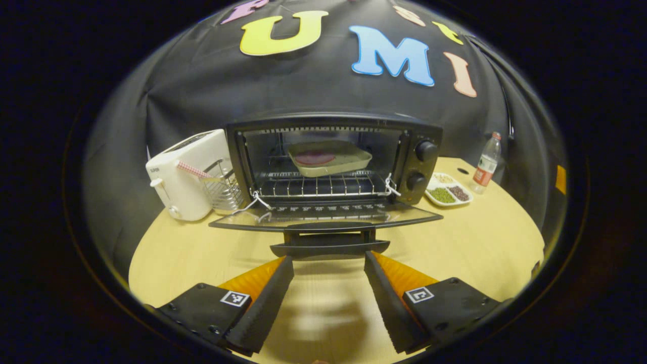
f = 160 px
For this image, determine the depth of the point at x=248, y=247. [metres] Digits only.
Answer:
0.246
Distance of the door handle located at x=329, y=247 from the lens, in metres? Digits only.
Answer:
0.139
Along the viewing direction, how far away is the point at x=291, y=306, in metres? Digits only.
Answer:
0.156
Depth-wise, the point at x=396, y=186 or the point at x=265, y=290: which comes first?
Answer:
point at x=265, y=290
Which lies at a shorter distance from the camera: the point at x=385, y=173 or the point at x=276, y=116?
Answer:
point at x=276, y=116
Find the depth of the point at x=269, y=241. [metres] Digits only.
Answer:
0.259
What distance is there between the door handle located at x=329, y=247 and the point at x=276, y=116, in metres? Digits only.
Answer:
0.205
